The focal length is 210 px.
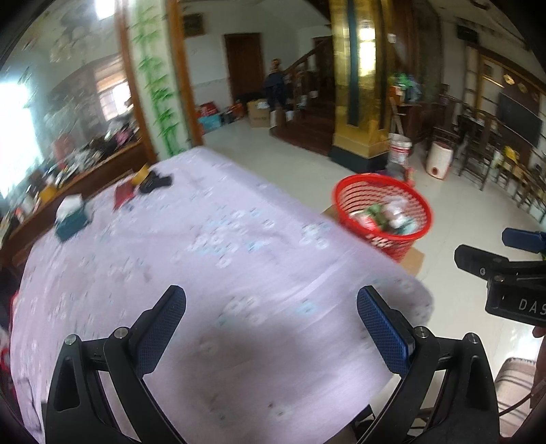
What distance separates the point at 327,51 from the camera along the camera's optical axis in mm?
2434

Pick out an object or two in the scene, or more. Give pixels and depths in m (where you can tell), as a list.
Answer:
- red packet [123,196]: 0.520 m
- purple floral tablecloth [171,246]: 0.367 m
- yellow tape roll [142,172]: 0.574 m
- teal tissue box [72,219]

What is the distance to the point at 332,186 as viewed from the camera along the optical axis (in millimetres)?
1834

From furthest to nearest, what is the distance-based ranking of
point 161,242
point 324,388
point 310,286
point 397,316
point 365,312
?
point 161,242, point 310,286, point 324,388, point 365,312, point 397,316

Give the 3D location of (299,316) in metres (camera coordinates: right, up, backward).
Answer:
(0.035, -0.112, -0.246)

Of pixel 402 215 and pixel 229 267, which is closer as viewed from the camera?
pixel 229 267

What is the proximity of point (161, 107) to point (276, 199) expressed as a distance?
3.021 feet

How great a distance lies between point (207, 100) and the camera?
378.6cm

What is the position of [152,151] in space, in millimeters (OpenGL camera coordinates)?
(-574, 366, -847)

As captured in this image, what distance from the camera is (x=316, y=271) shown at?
293 mm

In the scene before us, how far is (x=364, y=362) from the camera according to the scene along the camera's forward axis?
183mm

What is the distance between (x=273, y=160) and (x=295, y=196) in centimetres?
78.8

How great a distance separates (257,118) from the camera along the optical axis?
3380mm

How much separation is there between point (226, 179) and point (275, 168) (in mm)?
1756

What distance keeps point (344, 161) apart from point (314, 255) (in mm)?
2018

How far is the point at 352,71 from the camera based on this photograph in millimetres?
1401

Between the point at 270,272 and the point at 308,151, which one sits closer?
the point at 270,272

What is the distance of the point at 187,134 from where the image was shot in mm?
1014
